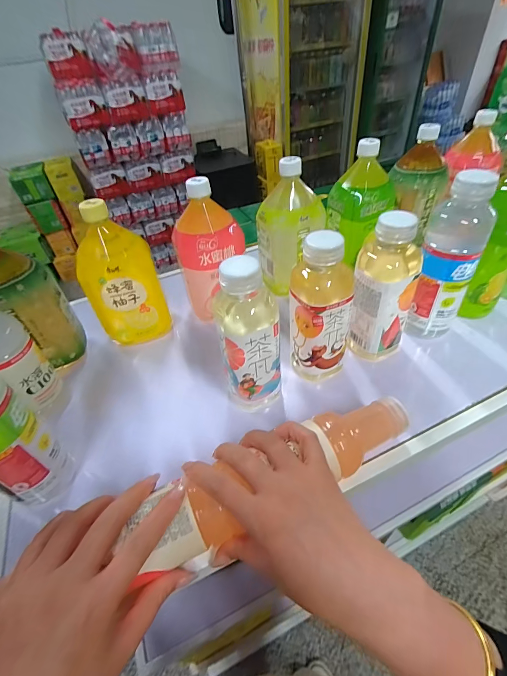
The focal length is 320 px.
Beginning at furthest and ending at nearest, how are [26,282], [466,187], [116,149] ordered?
1. [116,149]
2. [26,282]
3. [466,187]

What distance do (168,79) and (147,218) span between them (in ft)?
3.029

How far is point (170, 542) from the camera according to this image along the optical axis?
25.0cm

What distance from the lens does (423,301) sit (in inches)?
16.54

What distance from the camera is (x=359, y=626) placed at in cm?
19.7

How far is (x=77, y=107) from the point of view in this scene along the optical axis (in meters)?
2.065

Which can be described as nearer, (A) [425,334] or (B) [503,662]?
(B) [503,662]

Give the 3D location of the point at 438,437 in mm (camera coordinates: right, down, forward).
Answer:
(200, 107, 349)

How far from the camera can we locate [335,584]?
20.8cm

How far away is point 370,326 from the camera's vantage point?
401 mm

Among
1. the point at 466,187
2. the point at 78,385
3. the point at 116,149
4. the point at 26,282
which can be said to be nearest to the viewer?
the point at 466,187

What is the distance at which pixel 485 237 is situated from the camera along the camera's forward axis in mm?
359

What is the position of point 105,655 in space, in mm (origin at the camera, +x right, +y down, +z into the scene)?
(-96, 207, 211)

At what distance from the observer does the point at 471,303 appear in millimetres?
460

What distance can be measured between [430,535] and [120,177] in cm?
273.5

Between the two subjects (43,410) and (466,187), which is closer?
(466,187)

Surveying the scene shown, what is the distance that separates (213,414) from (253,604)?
410mm

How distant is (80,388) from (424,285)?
0.477 m

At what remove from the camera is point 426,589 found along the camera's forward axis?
216 millimetres

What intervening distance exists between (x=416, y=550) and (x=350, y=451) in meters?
1.284

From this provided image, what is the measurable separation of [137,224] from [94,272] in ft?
7.858

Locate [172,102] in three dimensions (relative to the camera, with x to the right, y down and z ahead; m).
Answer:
(-0.554, -1.618, 2.223)

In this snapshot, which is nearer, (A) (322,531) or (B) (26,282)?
(A) (322,531)
